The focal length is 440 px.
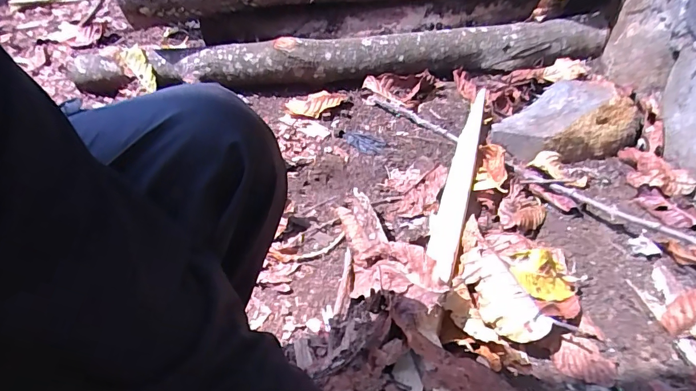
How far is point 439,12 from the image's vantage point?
1.17 meters

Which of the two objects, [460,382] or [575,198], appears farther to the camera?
[575,198]

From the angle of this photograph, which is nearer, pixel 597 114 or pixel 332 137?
pixel 597 114

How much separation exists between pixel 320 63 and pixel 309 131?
8.10 inches

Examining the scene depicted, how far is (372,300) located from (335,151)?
17.67 inches

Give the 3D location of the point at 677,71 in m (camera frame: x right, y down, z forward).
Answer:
(0.698, -0.263, 0.925)

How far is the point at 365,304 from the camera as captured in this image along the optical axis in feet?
2.06

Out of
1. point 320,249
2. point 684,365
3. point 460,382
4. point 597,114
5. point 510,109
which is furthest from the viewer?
point 510,109

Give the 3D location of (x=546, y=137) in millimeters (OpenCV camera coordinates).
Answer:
(400, -118, 877)

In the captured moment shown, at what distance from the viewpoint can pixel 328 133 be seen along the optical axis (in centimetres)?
105.6

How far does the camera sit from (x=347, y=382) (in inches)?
21.92

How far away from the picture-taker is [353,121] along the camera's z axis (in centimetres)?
109.0

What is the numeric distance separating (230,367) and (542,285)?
0.54 metres

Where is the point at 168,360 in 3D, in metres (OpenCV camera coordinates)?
(-0.126, 0.116, 0.306)

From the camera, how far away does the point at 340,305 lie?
0.70 m

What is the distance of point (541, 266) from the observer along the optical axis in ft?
2.25

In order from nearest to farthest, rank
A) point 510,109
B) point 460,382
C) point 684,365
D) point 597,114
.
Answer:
point 460,382 < point 684,365 < point 597,114 < point 510,109

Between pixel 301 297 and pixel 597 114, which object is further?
pixel 597 114

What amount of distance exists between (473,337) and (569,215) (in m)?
0.35

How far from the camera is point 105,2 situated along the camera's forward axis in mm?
1796

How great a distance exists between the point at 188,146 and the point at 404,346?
0.40 metres

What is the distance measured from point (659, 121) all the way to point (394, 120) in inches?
22.26

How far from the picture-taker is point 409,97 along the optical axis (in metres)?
1.14
